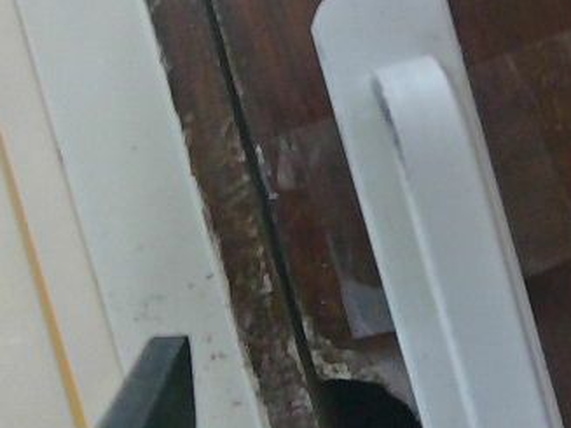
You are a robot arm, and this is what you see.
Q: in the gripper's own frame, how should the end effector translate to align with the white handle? Left: 1.0 cm, then up: 5.5 cm.
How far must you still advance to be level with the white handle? About 3.2 cm.
